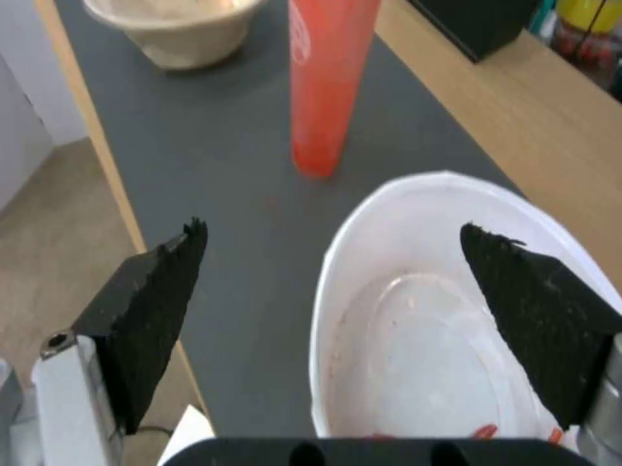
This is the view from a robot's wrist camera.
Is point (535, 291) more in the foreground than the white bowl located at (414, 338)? yes
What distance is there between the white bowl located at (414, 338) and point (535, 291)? roughly 22.8 cm
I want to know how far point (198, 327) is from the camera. roughly 29.8 cm
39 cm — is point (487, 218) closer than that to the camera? yes
